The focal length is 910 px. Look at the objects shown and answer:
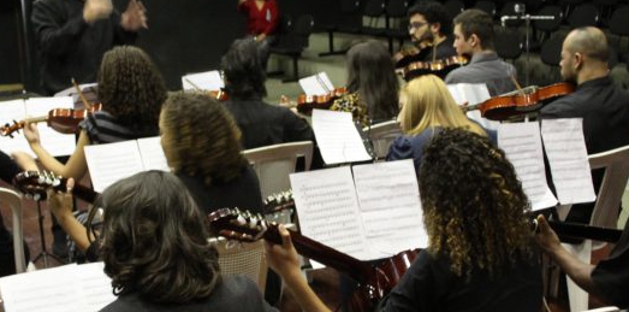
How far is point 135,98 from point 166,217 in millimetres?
2231

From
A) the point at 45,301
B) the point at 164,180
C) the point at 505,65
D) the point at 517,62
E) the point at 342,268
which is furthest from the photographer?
the point at 517,62

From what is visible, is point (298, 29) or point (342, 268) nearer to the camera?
point (342, 268)

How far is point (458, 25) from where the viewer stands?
5.40 m

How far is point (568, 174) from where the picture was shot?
3.88 metres

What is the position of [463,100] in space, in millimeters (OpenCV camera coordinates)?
(804, -297, 4937)

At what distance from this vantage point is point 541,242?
2.86 meters

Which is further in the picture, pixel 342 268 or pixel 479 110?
pixel 479 110

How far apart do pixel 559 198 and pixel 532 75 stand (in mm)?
6075

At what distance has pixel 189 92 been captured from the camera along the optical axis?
10.8ft

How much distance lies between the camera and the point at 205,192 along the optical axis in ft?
10.3

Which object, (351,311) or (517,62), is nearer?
(351,311)

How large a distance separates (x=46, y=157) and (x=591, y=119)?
2.55m

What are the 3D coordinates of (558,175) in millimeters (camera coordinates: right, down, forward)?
(1030, 83, 3868)

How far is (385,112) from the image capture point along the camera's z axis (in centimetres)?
493

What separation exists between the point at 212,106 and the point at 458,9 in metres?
7.73

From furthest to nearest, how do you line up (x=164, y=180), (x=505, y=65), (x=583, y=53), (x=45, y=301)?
(x=505, y=65), (x=583, y=53), (x=45, y=301), (x=164, y=180)

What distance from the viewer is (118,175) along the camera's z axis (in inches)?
146

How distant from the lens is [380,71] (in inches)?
191

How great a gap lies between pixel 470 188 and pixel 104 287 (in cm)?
101

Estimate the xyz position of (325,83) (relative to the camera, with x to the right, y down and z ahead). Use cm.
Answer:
(6, -42, 534)

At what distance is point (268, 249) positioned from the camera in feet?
8.01

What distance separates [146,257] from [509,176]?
3.42 feet
